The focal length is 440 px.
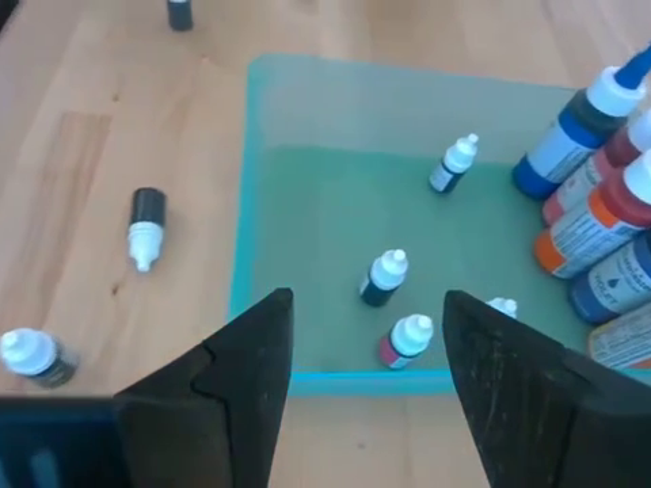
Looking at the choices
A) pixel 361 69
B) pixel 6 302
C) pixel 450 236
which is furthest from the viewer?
pixel 450 236

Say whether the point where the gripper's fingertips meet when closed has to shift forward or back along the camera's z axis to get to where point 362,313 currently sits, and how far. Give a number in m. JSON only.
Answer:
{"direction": "forward", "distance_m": 0.144}

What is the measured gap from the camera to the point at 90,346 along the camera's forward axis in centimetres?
22.0

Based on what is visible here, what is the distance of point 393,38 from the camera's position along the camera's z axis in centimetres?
39.2

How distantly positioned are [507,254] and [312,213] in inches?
5.23

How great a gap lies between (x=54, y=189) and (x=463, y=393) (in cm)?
26.2

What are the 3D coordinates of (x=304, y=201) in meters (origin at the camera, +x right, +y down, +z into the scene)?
(-0.013, -0.028, 0.285)

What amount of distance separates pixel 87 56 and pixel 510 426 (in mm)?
362

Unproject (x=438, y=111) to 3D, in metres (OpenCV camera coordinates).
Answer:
(0.079, -0.092, 0.304)

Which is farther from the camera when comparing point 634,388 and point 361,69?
point 361,69

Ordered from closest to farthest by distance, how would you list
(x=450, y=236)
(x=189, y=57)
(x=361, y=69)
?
(x=361, y=69)
(x=450, y=236)
(x=189, y=57)

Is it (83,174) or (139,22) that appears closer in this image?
(83,174)

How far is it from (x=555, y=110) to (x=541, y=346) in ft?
0.943

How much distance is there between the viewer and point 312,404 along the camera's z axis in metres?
0.224

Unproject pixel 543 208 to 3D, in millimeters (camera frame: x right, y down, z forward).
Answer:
(156, -26, 311)

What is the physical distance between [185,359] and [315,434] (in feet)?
0.554

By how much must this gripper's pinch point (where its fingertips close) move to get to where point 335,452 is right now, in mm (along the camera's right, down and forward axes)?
(-6, 84, 105)

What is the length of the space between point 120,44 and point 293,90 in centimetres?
15.4

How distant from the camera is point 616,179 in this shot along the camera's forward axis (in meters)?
0.230

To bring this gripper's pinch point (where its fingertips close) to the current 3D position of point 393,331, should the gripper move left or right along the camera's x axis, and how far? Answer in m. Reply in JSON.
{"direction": "right", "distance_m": 0.023}

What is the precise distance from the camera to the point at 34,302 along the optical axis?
226mm

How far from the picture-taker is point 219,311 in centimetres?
24.0

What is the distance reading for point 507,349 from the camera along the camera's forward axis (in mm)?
77

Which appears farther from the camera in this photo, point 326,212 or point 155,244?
point 326,212

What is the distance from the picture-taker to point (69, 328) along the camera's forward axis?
0.729ft

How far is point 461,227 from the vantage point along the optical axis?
11.65 inches

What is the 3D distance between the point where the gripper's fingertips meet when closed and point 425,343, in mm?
112
